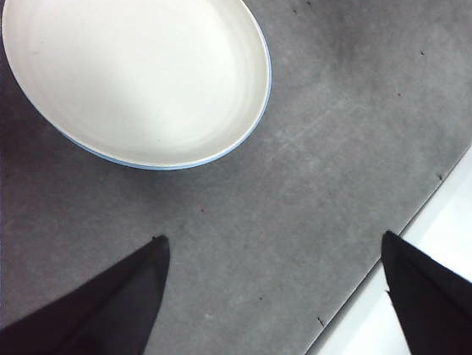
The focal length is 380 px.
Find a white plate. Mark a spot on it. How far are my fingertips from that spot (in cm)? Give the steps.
Where the fingertips would meet: pixel (280, 244), depth: about 12.3 cm
White plate: pixel (134, 49), depth: about 32.2 cm
Ahead = object depth - fingertip depth = 32.2 - 12.3 = 19.9 cm
Right of the fingertips: about -12.0 cm
Down from the fingertips: about -11.5 cm
Total distance = sqrt(ahead^2 + right^2 + down^2) = sqrt(19.9^2 + (-12.0)^2 + (-11.5)^2) = 25.9 cm
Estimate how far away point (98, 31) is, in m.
0.31
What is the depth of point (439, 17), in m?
0.52
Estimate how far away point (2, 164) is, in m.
0.27
